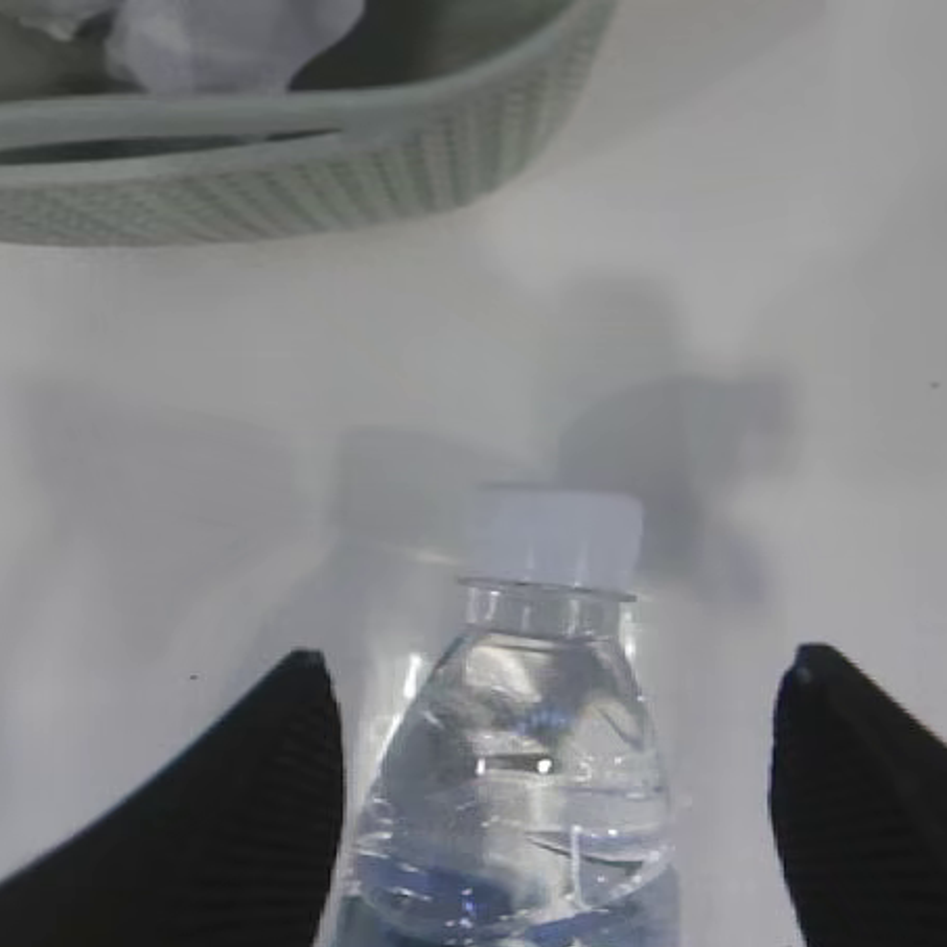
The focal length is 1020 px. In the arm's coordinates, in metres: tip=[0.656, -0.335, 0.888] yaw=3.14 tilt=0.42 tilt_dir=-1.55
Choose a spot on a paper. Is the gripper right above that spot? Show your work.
Paper: pixel (205, 42)
Where the gripper would land: (549, 605)
Error right in the image: about -0.060 m
Error up in the image: about 0.099 m
Image right, in the arm's axes = (cos(yaw), sin(yaw)) = (cos(3.14), sin(3.14)) = (-1.000, 0.002)
Image up, in the arm's axes = (-sin(yaw), cos(yaw)) = (-0.002, -1.000)
Move = error right * image right + error up * image up = -0.060 * (-1.000, 0.002) + 0.099 * (-0.002, -1.000) = (0.060, -0.099) m
Target = tip + move = (0.656, -0.335) + (0.060, -0.099) = (0.716, -0.434) m
Length of the move = sqrt(0.060^2 + (-0.099)^2) = 0.116 m
Lined up (within 0.02 m)? 0.116 >= 0.02, so no
